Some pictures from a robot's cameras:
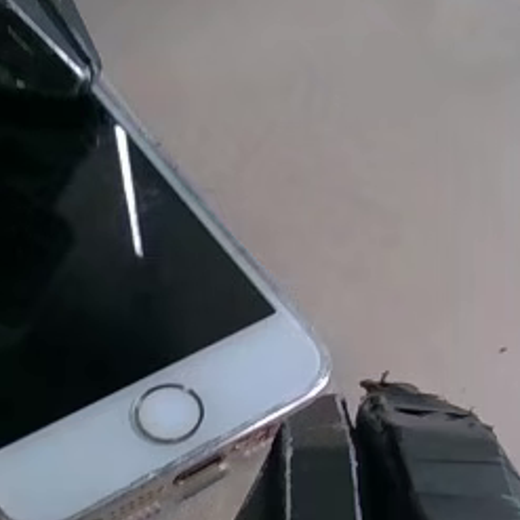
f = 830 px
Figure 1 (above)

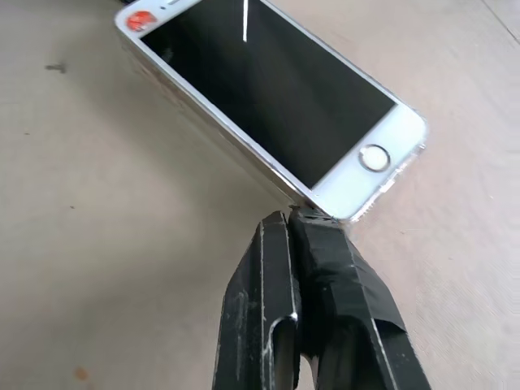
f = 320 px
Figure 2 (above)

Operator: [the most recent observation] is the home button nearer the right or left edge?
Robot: right
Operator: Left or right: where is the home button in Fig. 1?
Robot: left
